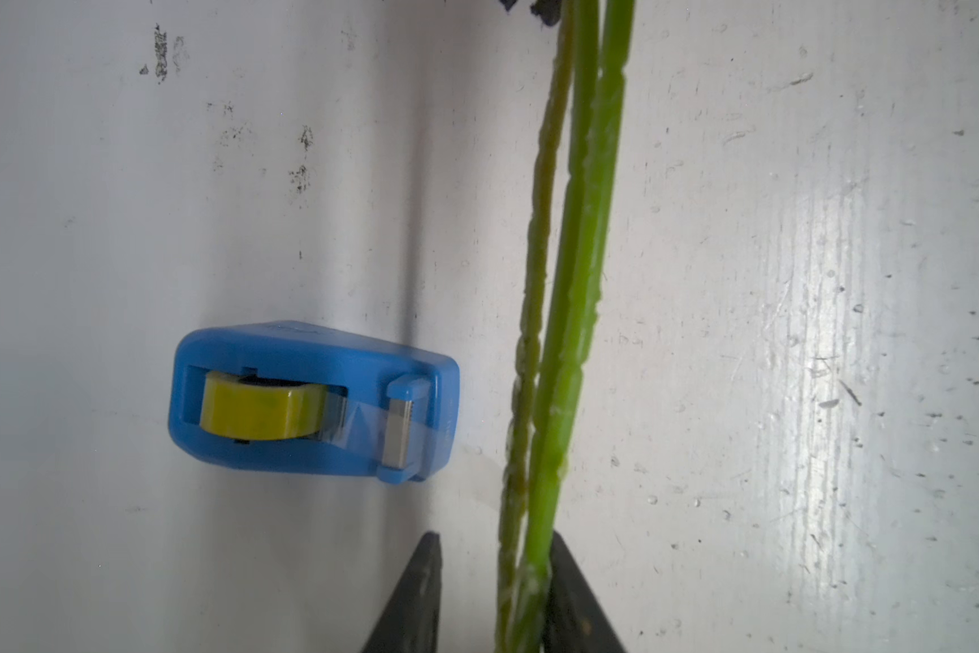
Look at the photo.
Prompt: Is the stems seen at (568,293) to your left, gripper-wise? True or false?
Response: false

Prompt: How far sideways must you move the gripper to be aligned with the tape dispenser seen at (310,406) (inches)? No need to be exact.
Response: 3 left

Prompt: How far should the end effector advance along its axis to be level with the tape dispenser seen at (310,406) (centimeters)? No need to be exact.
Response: 6

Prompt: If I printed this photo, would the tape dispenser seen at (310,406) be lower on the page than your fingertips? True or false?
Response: false

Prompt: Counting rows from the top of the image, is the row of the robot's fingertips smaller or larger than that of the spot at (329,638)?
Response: smaller

